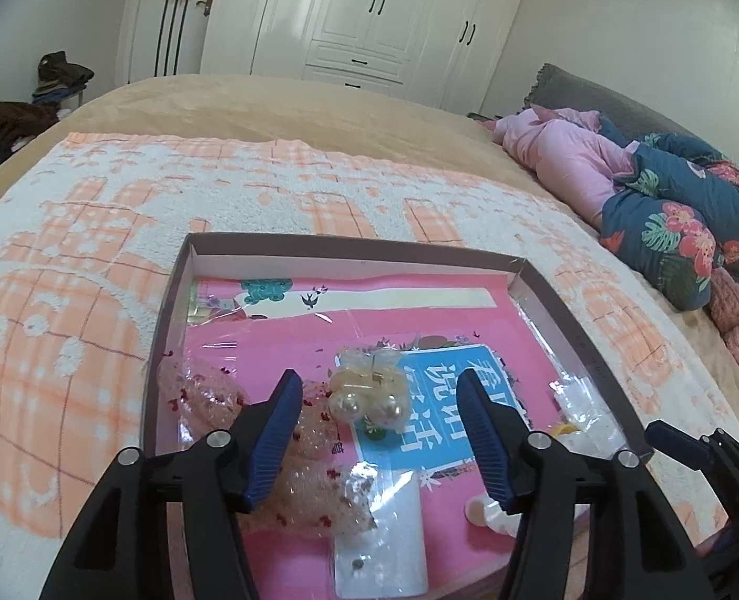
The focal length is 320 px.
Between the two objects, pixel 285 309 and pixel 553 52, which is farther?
pixel 553 52

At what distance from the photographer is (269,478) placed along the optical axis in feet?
0.24

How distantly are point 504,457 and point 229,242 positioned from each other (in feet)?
0.66

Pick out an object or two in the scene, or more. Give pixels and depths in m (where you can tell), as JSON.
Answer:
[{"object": "pearl hair ornament", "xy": [370, 392], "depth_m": 0.159}, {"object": "shallow brown box", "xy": [551, 306], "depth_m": 0.267}, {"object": "small clear packet", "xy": [380, 536]}]

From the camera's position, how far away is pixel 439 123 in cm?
106.1

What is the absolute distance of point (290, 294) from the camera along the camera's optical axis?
0.23 meters

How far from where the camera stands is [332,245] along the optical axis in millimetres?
230

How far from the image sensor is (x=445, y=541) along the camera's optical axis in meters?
0.13

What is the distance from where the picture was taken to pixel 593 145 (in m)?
0.67

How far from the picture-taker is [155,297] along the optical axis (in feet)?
0.61

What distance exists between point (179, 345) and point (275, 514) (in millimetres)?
109

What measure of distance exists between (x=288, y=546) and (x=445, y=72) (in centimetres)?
291.5

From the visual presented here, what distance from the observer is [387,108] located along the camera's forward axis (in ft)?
3.26

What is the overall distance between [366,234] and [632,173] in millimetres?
741

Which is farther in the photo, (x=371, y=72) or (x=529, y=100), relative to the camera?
(x=371, y=72)

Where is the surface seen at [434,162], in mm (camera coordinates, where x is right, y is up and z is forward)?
(130, 276, 598)

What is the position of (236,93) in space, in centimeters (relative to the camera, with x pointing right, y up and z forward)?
(-38.9, 59.5, 74.0)
